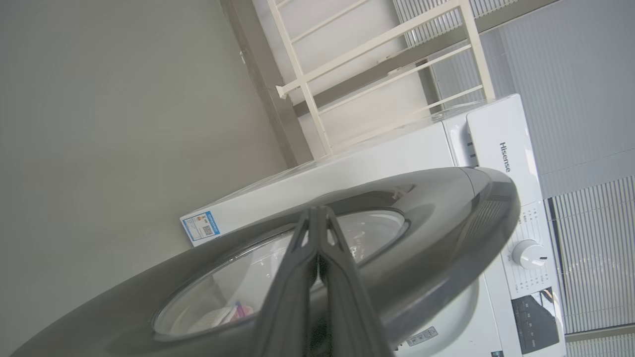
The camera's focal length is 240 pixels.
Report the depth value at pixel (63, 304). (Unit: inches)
16.7 inches.
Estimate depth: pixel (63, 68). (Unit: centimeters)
53.2 centimeters.
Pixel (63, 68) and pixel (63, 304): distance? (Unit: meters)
0.539 meters.
